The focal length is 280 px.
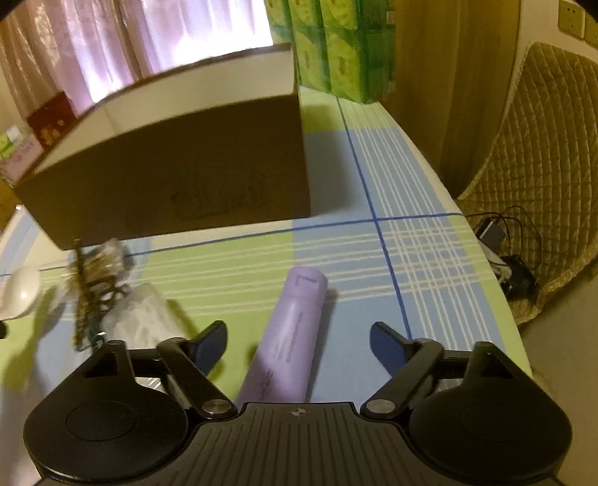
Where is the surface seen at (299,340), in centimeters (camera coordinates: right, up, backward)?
(0.1, -5.0, -16.6)

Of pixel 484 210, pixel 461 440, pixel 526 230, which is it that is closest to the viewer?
pixel 461 440

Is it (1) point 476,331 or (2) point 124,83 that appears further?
(2) point 124,83

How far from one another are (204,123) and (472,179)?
88.4cm

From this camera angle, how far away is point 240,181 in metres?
0.221

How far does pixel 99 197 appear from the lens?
220 mm

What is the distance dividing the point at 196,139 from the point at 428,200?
0.725 feet

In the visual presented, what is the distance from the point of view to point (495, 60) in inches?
17.71

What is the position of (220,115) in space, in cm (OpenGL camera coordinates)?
(-5.4, 10.0, -17.2)

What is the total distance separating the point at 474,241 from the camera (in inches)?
8.68

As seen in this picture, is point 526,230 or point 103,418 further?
point 526,230

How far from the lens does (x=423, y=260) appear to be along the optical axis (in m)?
0.216

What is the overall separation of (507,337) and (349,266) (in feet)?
0.465

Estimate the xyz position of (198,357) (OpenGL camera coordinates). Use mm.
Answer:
(-39, -38, -100)

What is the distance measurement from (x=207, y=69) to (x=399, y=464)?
18.18 inches

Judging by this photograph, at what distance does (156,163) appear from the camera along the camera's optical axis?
199 millimetres

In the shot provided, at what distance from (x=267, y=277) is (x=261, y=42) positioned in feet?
4.419

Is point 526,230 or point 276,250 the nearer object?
point 276,250

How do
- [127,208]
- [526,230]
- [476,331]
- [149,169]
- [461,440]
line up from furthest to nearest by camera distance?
[526,230], [127,208], [149,169], [476,331], [461,440]

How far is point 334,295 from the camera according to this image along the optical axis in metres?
0.207

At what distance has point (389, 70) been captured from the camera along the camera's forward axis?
0.371m

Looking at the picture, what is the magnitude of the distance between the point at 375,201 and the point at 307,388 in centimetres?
18.3

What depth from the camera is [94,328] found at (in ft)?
0.600
